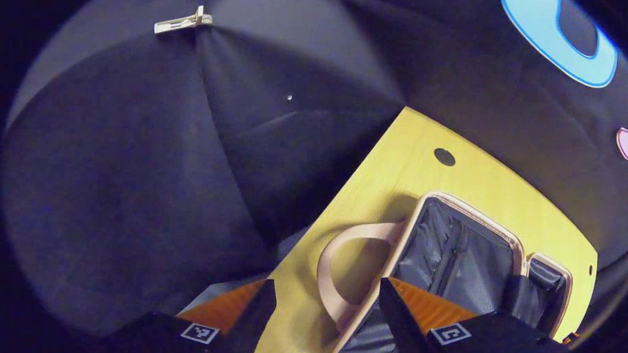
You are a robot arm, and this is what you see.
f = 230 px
Q1. Compute the depth of the spot at (474, 269) in camera coordinates. Tell me briefly.
A1. Maybe 0.22 m.

Q2. Compute the depth of the open suitcase at (474, 254) in camera coordinates. Tell me briefly.
A2. Maybe 0.23 m.

Q3. Compute the depth of the spot at (431, 106) in camera coordinates. Tell me briefly.
A3. Maybe 0.47 m.

Q4. Compute the depth of the spot at (210, 93) in camera coordinates. Tell me briefly.
A4. Maybe 0.33 m.

Q5. Compute the depth of the spot at (447, 203) in camera coordinates. Tell me briefly.
A5. Maybe 0.27 m.

Q6. Compute the depth of the spot at (491, 139) in camera coordinates. Tell me briefly.
A6. Maybe 0.41 m.

